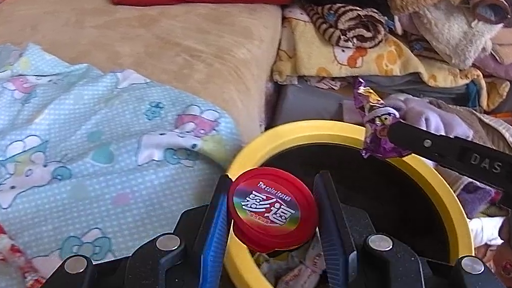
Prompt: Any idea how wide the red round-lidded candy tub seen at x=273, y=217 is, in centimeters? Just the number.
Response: 3.1

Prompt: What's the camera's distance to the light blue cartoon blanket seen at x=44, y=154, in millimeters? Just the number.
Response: 281

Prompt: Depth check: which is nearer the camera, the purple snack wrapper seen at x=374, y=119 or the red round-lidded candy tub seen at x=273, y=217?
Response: red round-lidded candy tub

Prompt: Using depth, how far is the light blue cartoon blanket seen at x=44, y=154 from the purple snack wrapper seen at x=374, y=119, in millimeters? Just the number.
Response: 347

